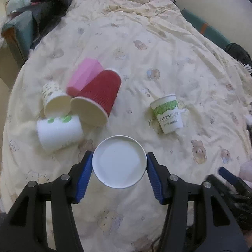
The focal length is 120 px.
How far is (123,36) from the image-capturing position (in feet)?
1.384

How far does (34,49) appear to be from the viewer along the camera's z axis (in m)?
0.273

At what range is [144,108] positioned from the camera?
12.15 inches

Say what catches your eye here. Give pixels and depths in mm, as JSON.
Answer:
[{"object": "red ribbed cup", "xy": [97, 100], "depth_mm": 202}, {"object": "white cup", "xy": [59, 135], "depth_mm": 186}, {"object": "small patterned cup", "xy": [54, 99], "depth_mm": 199}, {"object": "pink cup", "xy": [84, 75], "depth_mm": 254}, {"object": "green-banded paper cup", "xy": [168, 113], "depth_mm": 262}]

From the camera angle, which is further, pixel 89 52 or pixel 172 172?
pixel 89 52

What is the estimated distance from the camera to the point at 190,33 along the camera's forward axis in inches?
22.03

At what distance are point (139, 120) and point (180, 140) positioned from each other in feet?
0.411

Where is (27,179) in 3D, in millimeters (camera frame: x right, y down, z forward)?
(-193, 108, 158)

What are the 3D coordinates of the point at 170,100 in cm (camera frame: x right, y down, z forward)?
(10.3, -6.0, 26.1)

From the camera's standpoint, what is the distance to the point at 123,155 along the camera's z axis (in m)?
0.104

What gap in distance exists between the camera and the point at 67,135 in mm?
195

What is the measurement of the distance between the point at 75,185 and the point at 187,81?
1.488ft

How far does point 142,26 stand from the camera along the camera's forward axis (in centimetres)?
54.2

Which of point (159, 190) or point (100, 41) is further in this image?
point (100, 41)

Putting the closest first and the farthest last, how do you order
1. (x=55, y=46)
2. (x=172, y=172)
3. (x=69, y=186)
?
(x=69, y=186) < (x=172, y=172) < (x=55, y=46)

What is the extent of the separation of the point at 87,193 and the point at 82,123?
0.153 meters

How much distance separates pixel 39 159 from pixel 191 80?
538mm

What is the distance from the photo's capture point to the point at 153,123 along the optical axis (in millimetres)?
299
